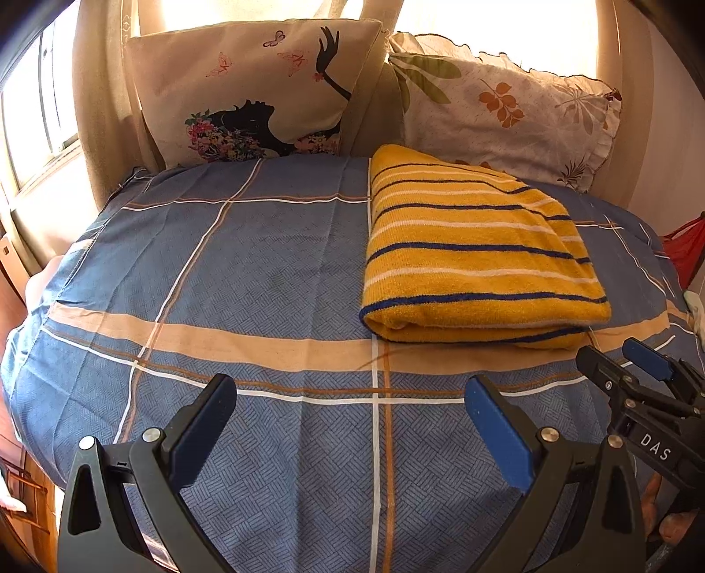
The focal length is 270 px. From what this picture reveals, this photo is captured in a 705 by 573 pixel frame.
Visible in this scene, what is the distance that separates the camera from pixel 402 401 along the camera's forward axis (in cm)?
14.6

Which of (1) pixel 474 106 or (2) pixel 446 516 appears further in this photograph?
(1) pixel 474 106

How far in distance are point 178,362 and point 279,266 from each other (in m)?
0.12

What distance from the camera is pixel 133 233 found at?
279mm

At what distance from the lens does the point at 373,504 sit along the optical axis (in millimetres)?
107

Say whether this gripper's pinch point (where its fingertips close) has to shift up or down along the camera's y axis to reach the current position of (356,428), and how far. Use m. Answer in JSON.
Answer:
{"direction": "down", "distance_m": 0.039}

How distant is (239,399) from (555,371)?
22.7 cm

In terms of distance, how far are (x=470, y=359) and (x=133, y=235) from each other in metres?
0.42

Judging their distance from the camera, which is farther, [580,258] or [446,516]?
[580,258]

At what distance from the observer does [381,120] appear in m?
0.41

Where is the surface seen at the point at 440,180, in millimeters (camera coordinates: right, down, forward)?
(83, -106, 224)

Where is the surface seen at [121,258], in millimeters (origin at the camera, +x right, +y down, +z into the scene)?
(-287, -46, 248)

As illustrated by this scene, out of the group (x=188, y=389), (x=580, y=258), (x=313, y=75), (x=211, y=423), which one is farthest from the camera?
(x=313, y=75)

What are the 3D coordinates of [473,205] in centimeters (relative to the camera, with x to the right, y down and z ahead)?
(10.0, -7.4, 19.7)

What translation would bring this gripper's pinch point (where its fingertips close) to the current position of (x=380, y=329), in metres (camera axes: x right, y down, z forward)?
(0.019, -0.013, 0.038)

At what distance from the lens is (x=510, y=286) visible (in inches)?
6.32

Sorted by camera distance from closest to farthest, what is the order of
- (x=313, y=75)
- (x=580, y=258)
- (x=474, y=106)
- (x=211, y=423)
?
(x=211, y=423) → (x=580, y=258) → (x=313, y=75) → (x=474, y=106)

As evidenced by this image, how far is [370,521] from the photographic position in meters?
0.10

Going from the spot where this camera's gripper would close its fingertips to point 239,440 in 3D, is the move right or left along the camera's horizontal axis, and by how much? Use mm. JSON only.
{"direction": "left", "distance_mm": 65}

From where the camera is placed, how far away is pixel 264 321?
0.636 ft

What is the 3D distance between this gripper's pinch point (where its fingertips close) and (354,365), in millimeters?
36

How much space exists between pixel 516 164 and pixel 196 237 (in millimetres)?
524

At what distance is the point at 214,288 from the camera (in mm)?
217

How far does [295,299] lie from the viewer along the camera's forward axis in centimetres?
20.8

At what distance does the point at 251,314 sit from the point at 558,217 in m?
0.28

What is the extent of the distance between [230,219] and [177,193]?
140mm

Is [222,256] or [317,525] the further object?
[222,256]
